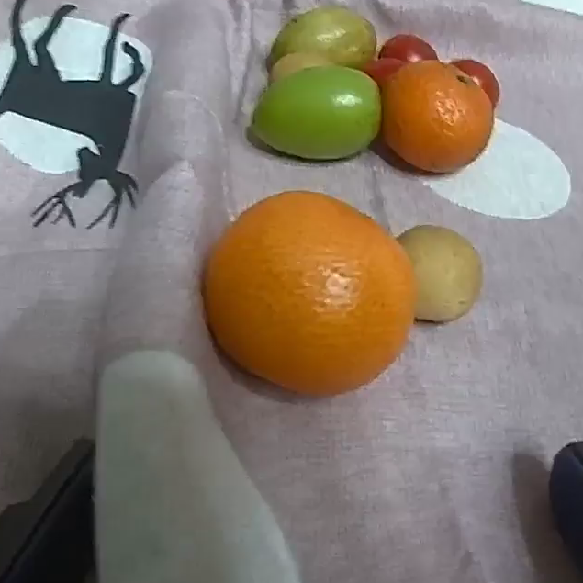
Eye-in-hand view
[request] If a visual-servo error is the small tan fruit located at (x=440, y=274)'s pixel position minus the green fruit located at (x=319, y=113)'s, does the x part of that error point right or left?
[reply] right
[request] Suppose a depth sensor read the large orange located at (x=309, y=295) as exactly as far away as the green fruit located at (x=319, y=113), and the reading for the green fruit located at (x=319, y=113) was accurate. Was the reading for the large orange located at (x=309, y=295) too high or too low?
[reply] too high
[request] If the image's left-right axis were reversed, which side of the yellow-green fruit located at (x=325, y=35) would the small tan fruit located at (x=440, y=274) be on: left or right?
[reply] left
